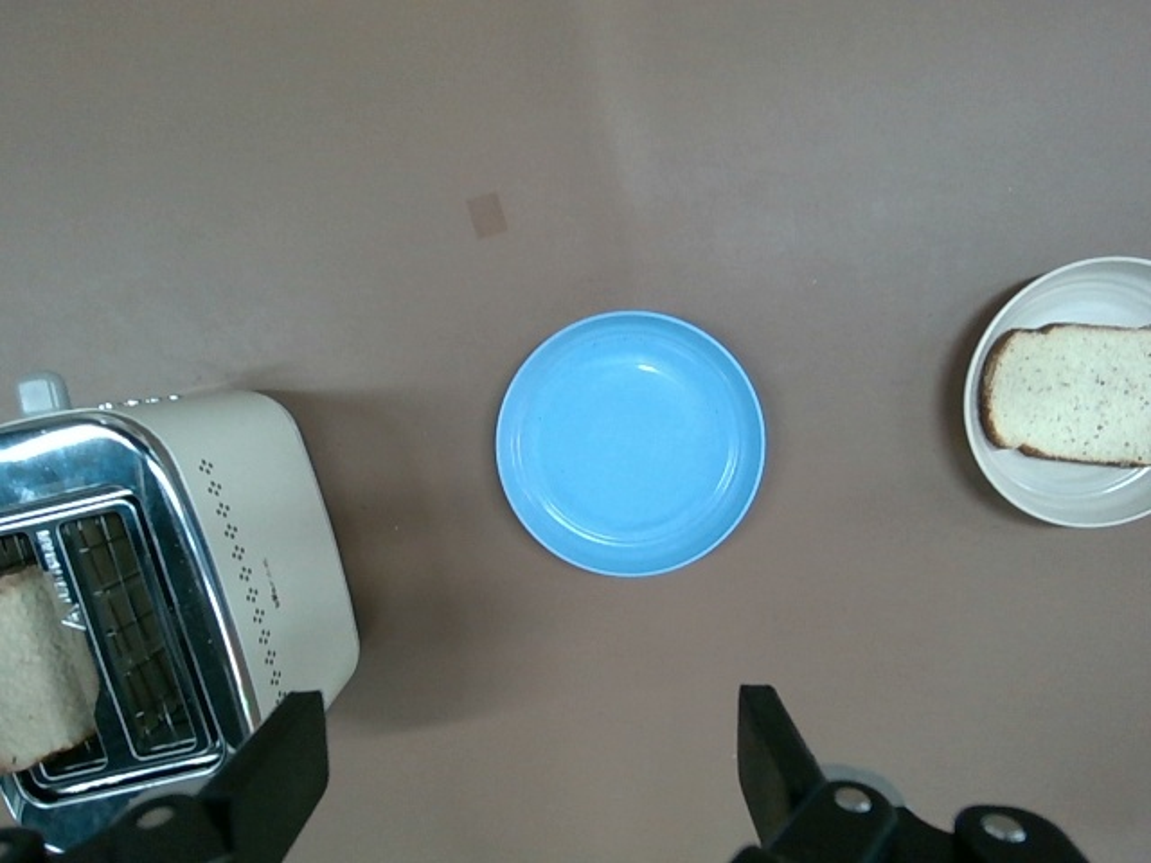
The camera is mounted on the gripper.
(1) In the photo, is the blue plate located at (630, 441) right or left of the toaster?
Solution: Right
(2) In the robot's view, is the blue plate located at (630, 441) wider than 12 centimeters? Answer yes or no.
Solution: Yes
